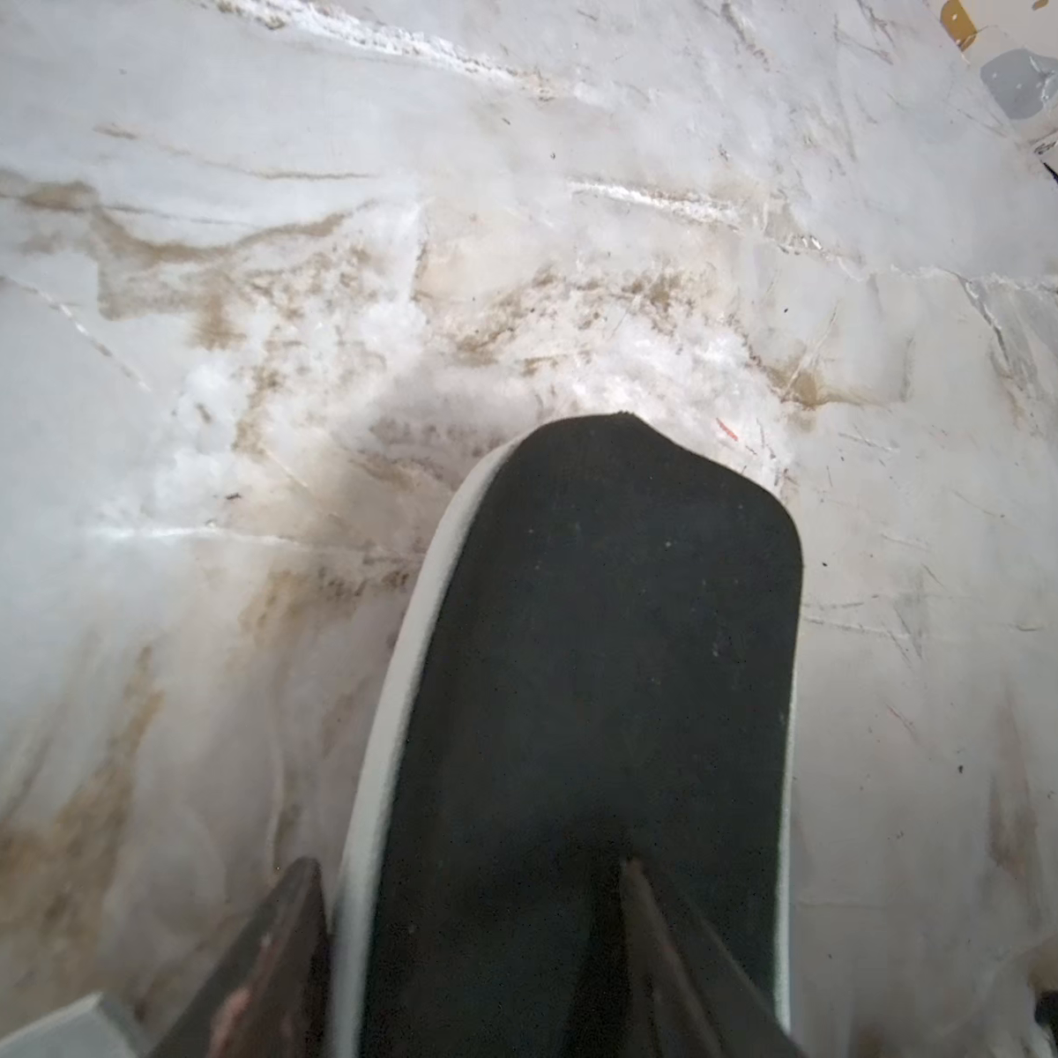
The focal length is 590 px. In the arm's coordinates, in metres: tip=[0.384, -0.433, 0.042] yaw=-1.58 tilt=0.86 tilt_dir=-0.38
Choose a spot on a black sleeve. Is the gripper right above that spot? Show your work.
Black sleeve: at (590, 696)
Going straight down, the gripper lands at: (482, 885)
Error right in the image ≈ 0.015 m
Error up in the image ≈ 0.027 m
Image right, in the arm's axes = (cos(yaw), sin(yaw)) = (cos(-1.58), sin(-1.58)) = (-0.009, -1.000)
Image up, in the arm's axes = (-sin(yaw), cos(yaw)) = (1.000, -0.009)
Move = error right × image right + error up × image up = 0.015 × (-0.009, -1.000) + 0.027 × (1.000, -0.009) = (0.027, -0.015) m
Goal = tip + move = (0.384, -0.433) + (0.027, -0.015) = (0.411, -0.448) m
Distance to move = √(0.027² + (-0.015)²) = 0.031 m
Lined up (within 0.02 m)? 0.031 ≥ 0.02, so no
